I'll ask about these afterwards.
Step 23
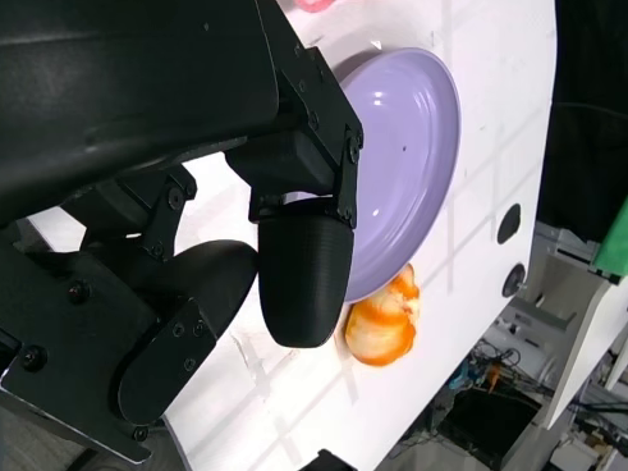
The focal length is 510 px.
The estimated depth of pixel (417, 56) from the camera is 37.3 cm.
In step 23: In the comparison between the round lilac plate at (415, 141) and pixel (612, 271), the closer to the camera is the round lilac plate at (415, 141).
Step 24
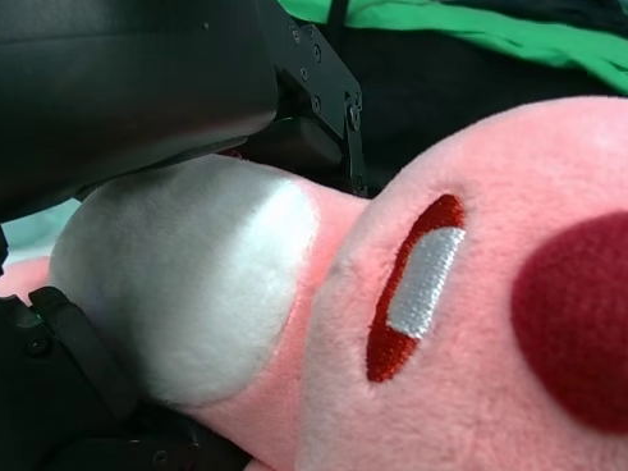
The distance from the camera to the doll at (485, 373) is 6.4 cm.
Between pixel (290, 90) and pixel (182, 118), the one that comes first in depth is pixel (182, 118).
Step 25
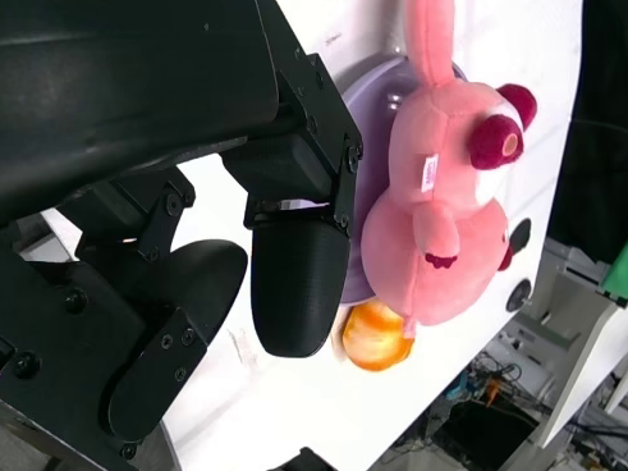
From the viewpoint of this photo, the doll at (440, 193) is 32.6 cm away.
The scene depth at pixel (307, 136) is 12.4 cm.
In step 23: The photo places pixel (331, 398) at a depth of 51.9 cm.
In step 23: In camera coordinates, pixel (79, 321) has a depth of 8.0 cm.
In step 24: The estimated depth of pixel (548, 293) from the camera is 6.4 cm.
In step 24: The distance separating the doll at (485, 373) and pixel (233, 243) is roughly 5.0 cm.
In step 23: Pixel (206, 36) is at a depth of 7.8 cm.
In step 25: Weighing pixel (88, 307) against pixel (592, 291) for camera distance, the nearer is pixel (88, 307).
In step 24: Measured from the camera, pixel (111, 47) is 6.4 cm away.
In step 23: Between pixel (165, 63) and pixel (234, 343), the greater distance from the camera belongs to pixel (234, 343).
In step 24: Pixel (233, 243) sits 9.5 cm from the camera.
